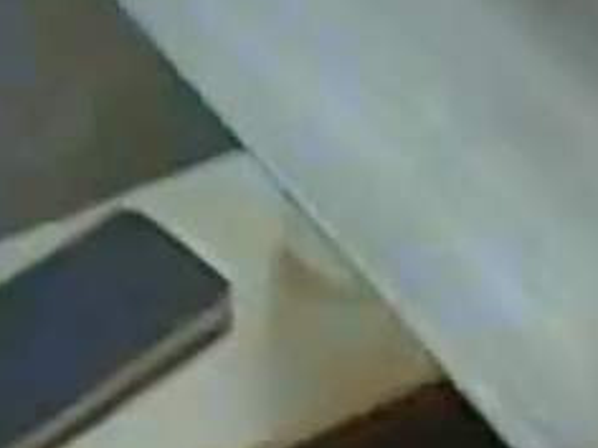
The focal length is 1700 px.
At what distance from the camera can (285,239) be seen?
2.430 ft

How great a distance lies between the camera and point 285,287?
760mm

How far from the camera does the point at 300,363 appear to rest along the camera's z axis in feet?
2.62

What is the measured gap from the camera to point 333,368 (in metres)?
0.80

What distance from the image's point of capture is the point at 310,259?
2.449 feet

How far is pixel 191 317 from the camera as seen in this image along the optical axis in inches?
28.70
